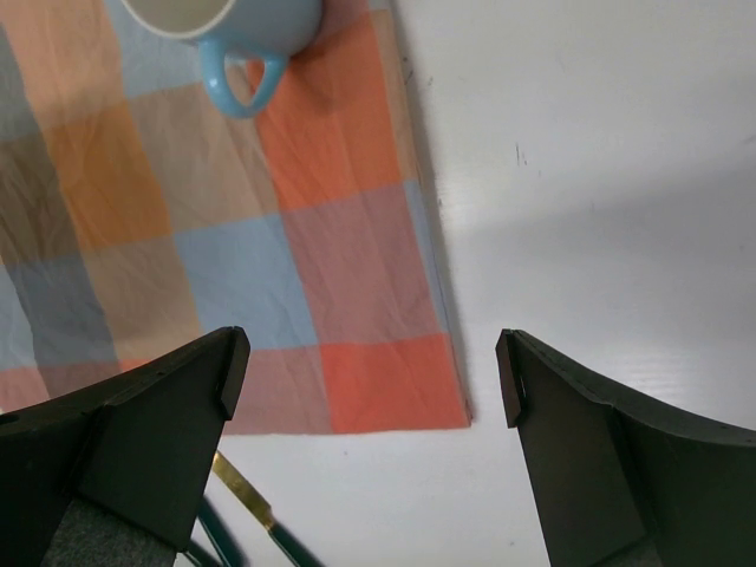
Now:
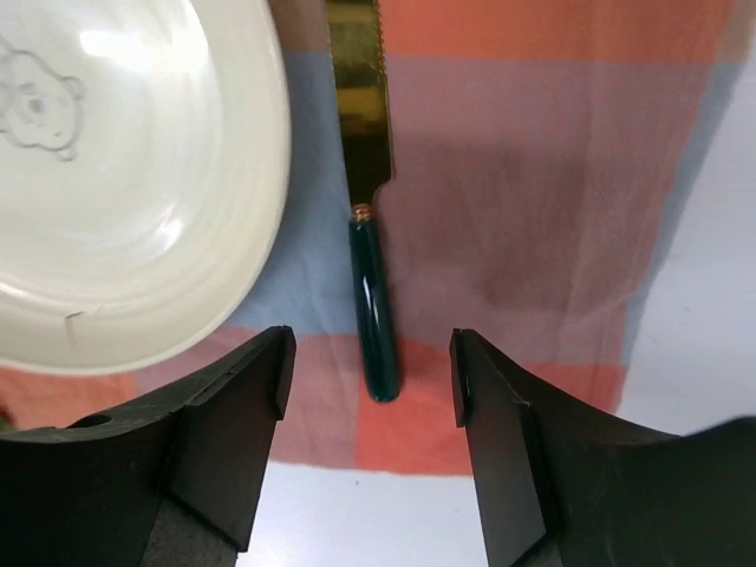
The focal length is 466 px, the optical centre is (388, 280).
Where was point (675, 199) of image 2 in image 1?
[443, 239]
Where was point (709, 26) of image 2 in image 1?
[402, 167]
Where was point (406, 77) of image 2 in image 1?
[305, 213]
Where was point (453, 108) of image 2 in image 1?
[326, 221]
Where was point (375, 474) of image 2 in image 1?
[352, 441]
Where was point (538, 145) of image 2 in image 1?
[363, 229]
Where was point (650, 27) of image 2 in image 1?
[382, 173]
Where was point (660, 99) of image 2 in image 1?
[403, 198]
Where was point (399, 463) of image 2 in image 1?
[359, 427]
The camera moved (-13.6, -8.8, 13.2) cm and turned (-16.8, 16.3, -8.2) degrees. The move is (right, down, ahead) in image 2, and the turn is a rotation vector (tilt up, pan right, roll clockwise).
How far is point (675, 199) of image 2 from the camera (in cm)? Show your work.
Same point in image 1: (443, 239)
Lens distortion: small
With the camera's turn undone = (443, 239) rotated by (16.8, -16.3, 8.2) degrees = (324, 91)
Disparity in x = 324 - 675 = -351 px
Pixels from centre = 324 - 388 = -64 px
Depth = (focal length * move right - pixels from centre * move ahead) / disparity = (466 * (-13.6) - (-64) * 13.2) / (-351) = (-6337.6 - (-844.8)) / (-351) = -5492.8 / (-351) = 15.6 cm
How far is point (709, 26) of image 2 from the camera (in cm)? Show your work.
Same point in image 1: (402, 167)
Lens distortion: small
With the camera's turn undone = (402, 167) rotated by (16.8, -16.3, 8.2) degrees = (289, -7)
Disparity in x = 289 - 709 = -420 px
Pixels from centre = 289 - 388 = -99 px
Depth = (focal length * move right - pixels from centre * move ahead) / disparity = (466 * (-13.6) - (-99) * 13.2) / (-420) = (-6337.6 - (-1306.8)) / (-420) = -5030.8 / (-420) = 12.0 cm
